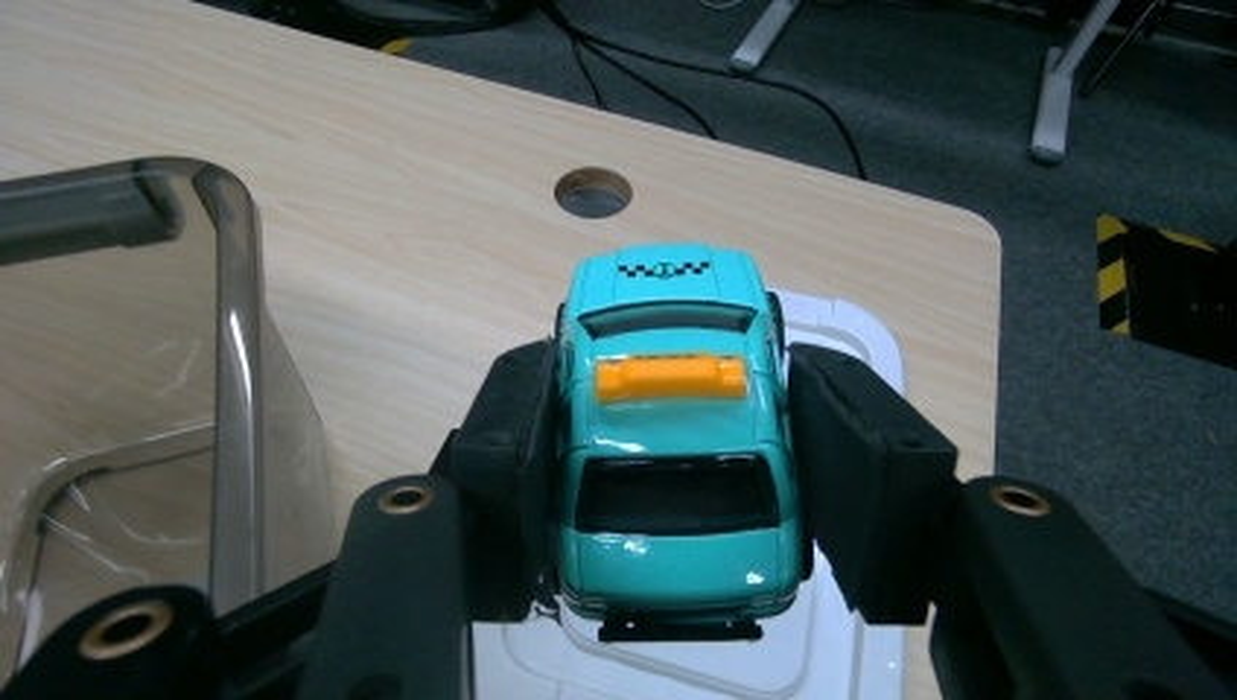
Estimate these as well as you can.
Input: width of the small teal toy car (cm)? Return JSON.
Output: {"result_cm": 3.1}
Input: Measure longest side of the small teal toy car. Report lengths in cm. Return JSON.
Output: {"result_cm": 6.0}
